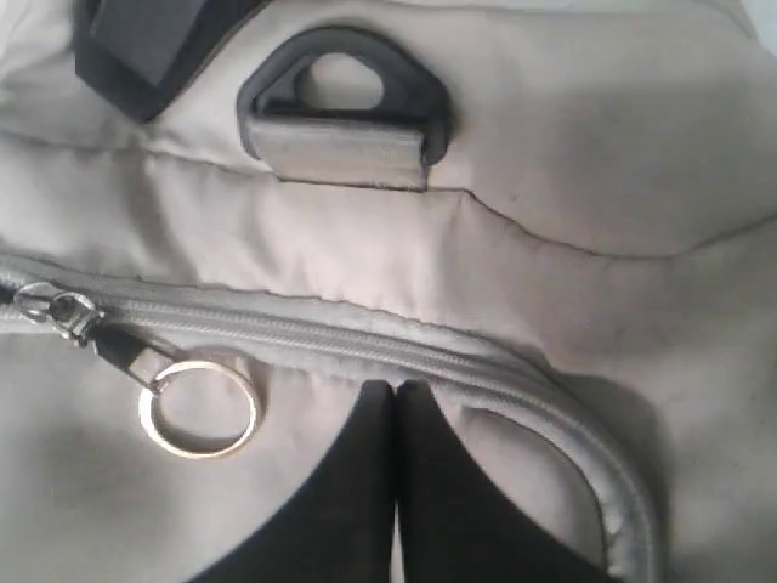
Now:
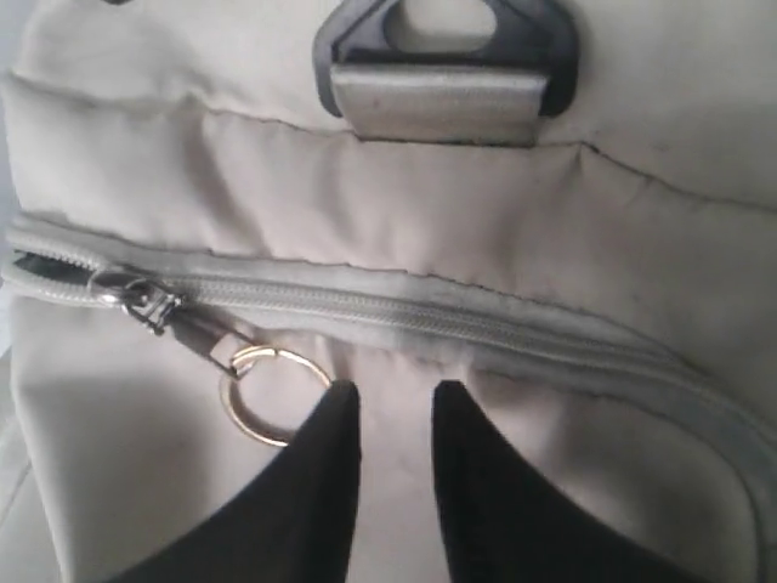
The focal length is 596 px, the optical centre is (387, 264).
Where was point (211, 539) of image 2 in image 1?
on the gripper
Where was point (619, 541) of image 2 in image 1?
on the gripper
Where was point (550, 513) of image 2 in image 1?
on the gripper
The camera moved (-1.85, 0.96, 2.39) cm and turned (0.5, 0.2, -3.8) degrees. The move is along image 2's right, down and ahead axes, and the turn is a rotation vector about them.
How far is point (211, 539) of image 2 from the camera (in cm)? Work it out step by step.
In image 1: it moves with the camera, so can't triangulate
Depth by eye ≈ 6.7 cm
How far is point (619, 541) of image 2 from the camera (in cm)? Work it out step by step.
In image 1: it moves with the camera, so can't triangulate
Depth by eye ≈ 6.6 cm
